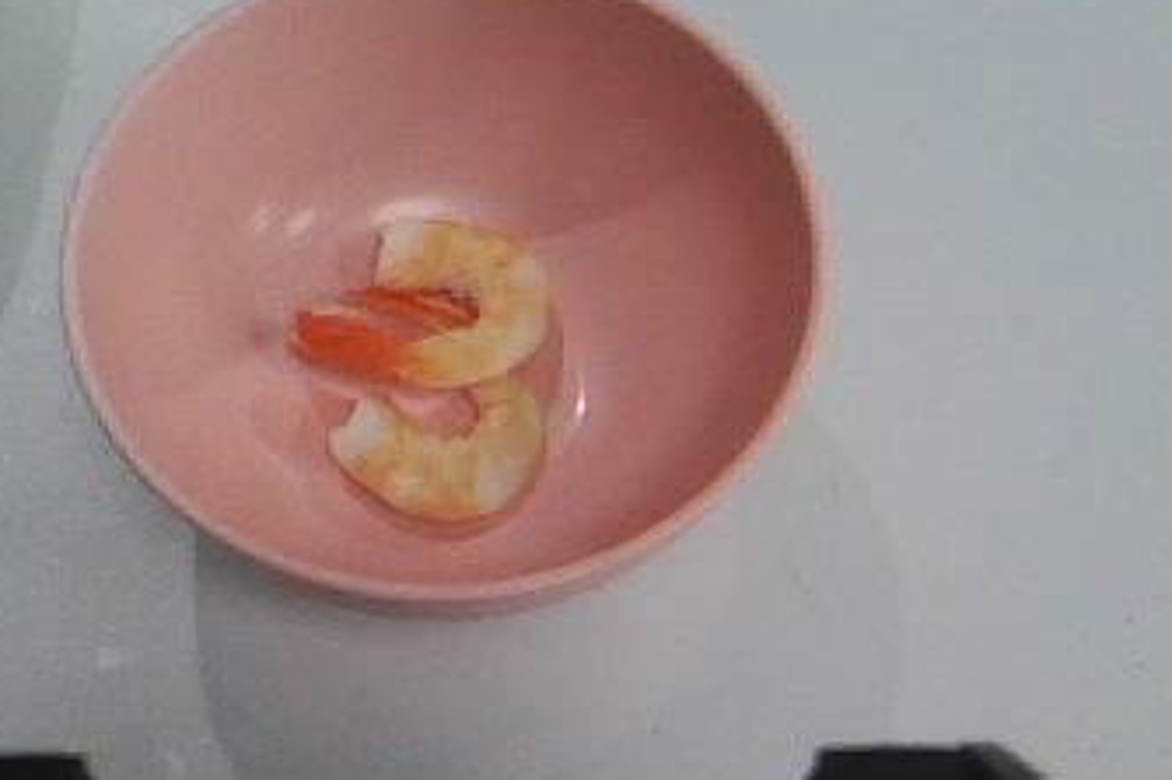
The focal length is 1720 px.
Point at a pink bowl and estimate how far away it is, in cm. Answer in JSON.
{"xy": [505, 89], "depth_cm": 34.8}
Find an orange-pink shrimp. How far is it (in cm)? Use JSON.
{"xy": [467, 281], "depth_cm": 35.1}
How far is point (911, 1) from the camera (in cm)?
39.9
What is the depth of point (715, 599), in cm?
33.4
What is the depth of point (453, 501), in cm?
33.1
